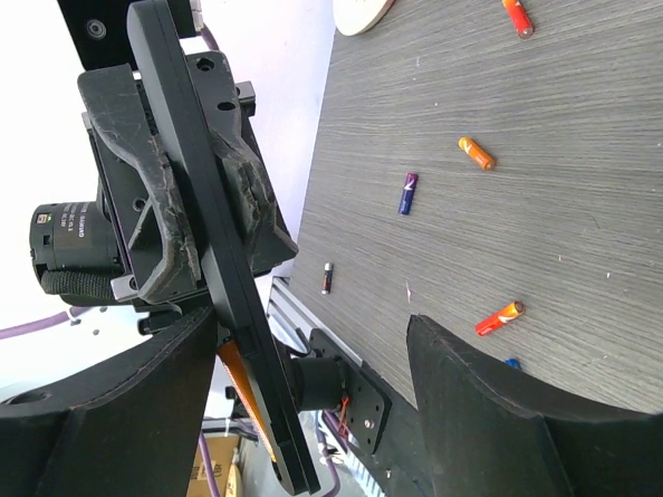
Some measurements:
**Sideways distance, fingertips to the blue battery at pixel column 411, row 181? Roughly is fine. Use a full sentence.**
The left/right gap between the gripper fingers and the blue battery at pixel column 411, row 181 measures 0.09 metres to the right.

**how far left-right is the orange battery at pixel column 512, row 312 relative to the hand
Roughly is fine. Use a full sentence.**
Seen from the wrist camera, the orange battery at pixel column 512, row 312 is offset from the fingertips by 0.14 metres to the right.

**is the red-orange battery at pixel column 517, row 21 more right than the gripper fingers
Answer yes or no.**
yes

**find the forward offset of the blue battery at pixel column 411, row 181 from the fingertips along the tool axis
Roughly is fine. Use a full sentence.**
The blue battery at pixel column 411, row 181 lies ahead of the gripper tips, along the gripper axis, by 0.27 metres.

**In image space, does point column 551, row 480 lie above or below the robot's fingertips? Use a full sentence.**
In the image, point column 551, row 480 is below the robot's fingertips.

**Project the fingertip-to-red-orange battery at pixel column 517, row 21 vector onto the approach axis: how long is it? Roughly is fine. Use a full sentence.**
The along-axis distance from the fingertips to the red-orange battery at pixel column 517, row 21 works out to 0.28 metres.

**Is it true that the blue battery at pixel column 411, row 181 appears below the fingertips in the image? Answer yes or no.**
No.

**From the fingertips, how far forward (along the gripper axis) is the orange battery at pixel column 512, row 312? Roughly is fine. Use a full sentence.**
Along the tool axis, the orange battery at pixel column 512, row 312 sits beyond the tool tip by 0.10 metres.

